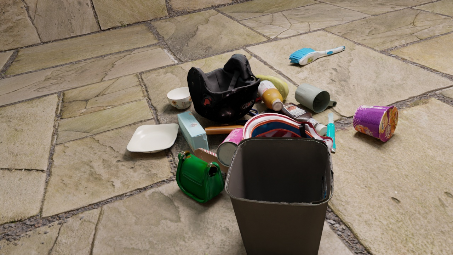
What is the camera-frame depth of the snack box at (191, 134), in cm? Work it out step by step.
Edge pixels: (185, 111), (208, 150)
Real size across the view ≈ 15.2 cm
Apparent size = √((208 - 185)² + (150 - 111)²) = 45 px
Focal length ≈ 320 px
Depth = focal length × real size / apparent size = 320 × 15.2 / 45 = 108.1 cm
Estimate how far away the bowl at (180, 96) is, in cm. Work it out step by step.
Edge pixels: (167, 98), (191, 98)
Real size across the view ≈ 9.7 cm
Apparent size = 191 - 167 = 24 px
Depth = focal length × real size / apparent size = 320 × 9.7 / 24 = 129.3 cm
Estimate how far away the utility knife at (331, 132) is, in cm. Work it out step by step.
Edge pixels: (329, 113), (332, 152)
Real size across the view ≈ 12.9 cm
Apparent size = √((332 - 329)² + (152 - 113)²) = 39 px
Depth = focal length × real size / apparent size = 320 × 12.9 / 39 = 105.8 cm
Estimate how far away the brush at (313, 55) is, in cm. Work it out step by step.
Edge pixels: (296, 63), (344, 46)
Real size across the view ≈ 25.0 cm
Apparent size = √((344 - 296)² + (63 - 46)²) = 51 px
Depth = focal length × real size / apparent size = 320 × 25.0 / 51 = 156.9 cm
